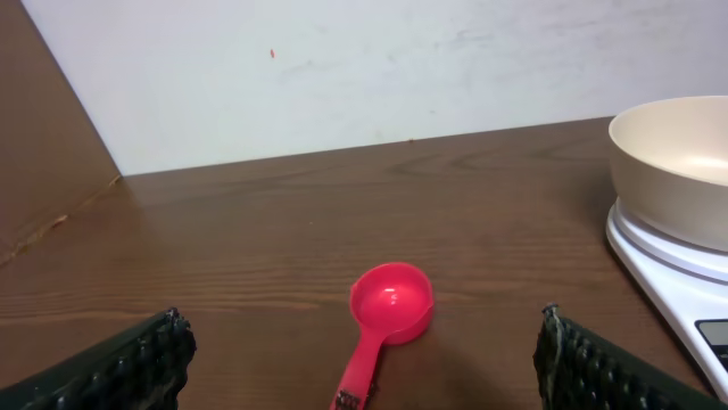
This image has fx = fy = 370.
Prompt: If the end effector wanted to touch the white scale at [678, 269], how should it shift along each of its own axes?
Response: 8.9 in to the right / 3.4 in down / 5.8 in forward

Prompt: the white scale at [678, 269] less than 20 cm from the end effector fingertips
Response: no

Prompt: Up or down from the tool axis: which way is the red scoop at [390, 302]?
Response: down

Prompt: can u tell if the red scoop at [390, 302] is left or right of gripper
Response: right

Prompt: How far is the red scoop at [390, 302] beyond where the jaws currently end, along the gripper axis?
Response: 6.7 in

